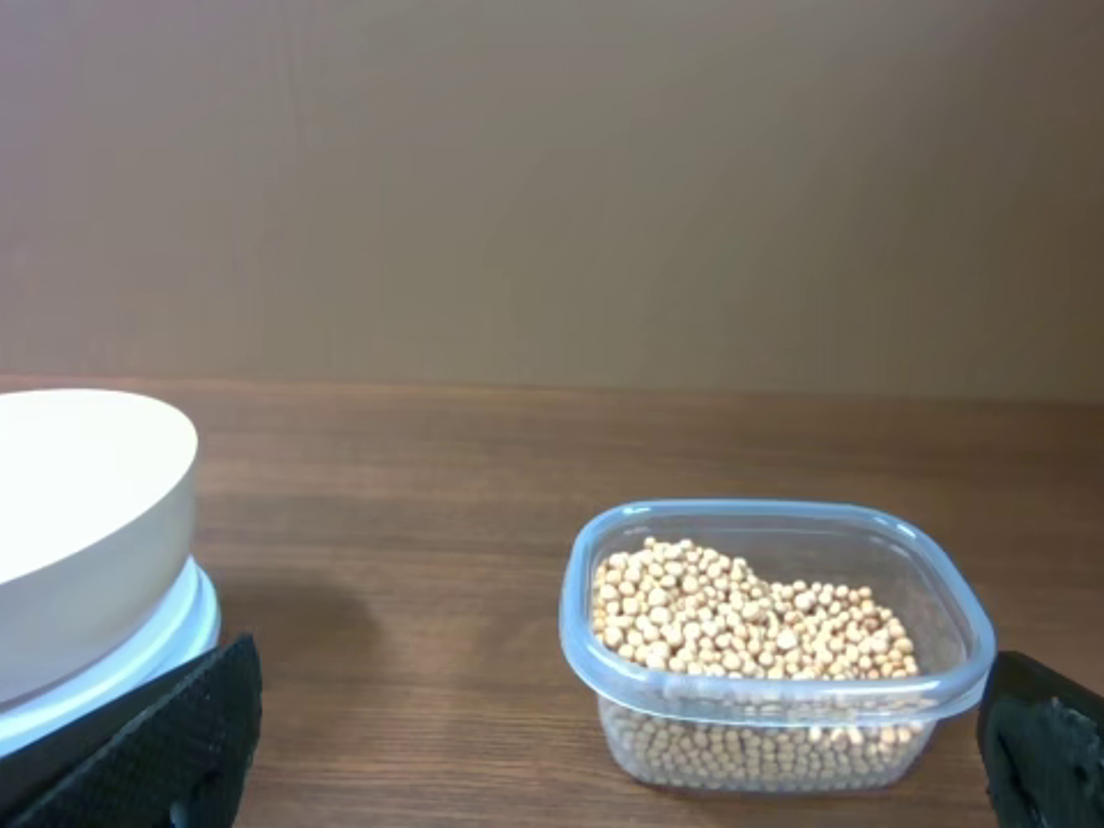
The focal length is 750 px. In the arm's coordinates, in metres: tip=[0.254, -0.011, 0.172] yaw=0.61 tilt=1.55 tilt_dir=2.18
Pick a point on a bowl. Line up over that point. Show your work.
Bowl: at (44, 474)
Where the gripper would land: below the image
Gap right in the image ≈ -0.275 m
Gap up in the image ≈ 0.237 m
Image right, in the arm's axes = (cos(yaw), sin(yaw)) = (cos(0.61), sin(0.61)) = (0.820, 0.573)
Image up, in the arm's axes = (-sin(yaw), cos(yaw)) = (-0.573, 0.820)
Move = gap right * image right + gap up * image up = -0.275 * (0.820, 0.573) + 0.237 * (-0.573, 0.820) = (-0.361, 0.037) m
Target = tip + move = (0.254, -0.011) + (-0.361, 0.037) = (-0.107, 0.026) m
Distance to move = sqrt((-0.361)^2 + 0.037^2) = 0.363 m
Lined up before the move (within 0.02 m)? 0.363 >= 0.02, so no
